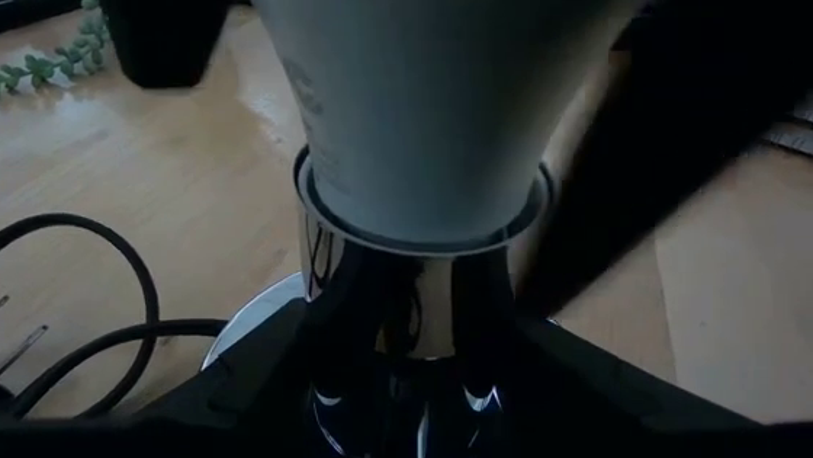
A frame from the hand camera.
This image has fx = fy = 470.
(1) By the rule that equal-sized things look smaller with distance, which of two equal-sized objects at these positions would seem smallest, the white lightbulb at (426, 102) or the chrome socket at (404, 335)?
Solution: the chrome socket
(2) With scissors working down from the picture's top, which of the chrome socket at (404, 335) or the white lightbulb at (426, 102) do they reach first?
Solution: the white lightbulb
